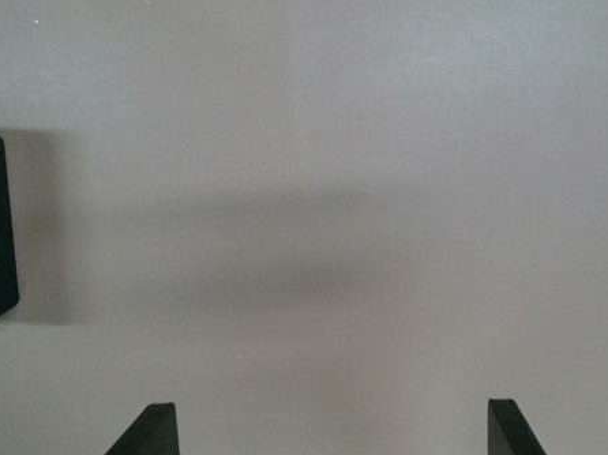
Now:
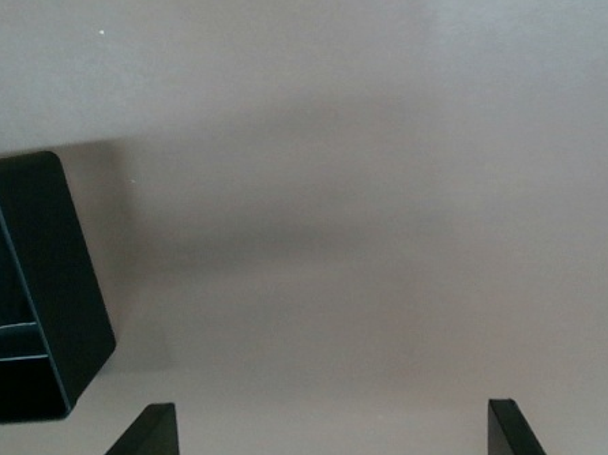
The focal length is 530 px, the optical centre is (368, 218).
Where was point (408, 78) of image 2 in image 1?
[264, 69]
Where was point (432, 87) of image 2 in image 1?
[282, 77]
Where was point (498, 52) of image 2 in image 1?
[330, 54]
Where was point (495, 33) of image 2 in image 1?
[328, 40]
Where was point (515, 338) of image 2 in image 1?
[346, 285]
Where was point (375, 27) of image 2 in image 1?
[241, 29]
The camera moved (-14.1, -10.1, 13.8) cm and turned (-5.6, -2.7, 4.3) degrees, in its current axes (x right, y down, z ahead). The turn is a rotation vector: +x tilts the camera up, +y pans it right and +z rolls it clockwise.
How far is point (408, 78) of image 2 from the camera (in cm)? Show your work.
Match in image 1: (264, 69)
Lens distortion: small
Corrected for the turn = (264, 69) rotated by (5.6, 2.7, -4.3) degrees = (274, 21)
Disparity in x = 274 - 408 = -134 px
Pixels from centre = 274 - 368 = -94 px
Depth = (focal length * move right - pixels from centre * move ahead) / disparity = (530 * (-14.1) - (-94) * 13.8) / (-134) = (-7473 - (-1297.2)) / (-134) = -6175.8 / (-134) = 46.1 cm
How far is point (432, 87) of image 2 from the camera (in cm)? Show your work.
Match in image 1: (282, 77)
Lens distortion: small
Corrected for the turn = (282, 77) rotated by (5.6, 2.7, -4.3) degrees = (293, 27)
Disparity in x = 293 - 432 = -139 px
Pixels from centre = 293 - 368 = -75 px
Depth = (focal length * move right - pixels from centre * move ahead) / disparity = (530 * (-14.1) - (-75) * 13.8) / (-139) = (-7473 - (-1035)) / (-139) = -6438 / (-139) = 46.3 cm
